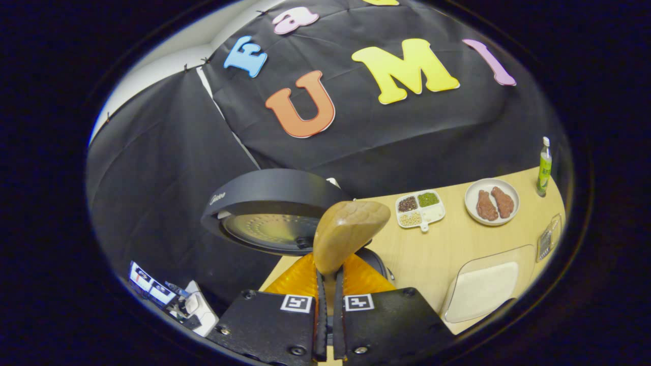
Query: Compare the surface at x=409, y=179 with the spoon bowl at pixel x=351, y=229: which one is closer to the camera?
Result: the spoon bowl at pixel x=351, y=229
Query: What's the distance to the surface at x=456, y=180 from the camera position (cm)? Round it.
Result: about 56 cm
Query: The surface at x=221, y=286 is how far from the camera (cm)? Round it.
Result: about 71 cm
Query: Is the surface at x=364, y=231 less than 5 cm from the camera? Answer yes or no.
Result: no
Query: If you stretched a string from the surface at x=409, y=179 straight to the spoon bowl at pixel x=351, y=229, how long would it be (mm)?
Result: about 670 mm
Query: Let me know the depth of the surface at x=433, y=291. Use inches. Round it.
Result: about 9 in
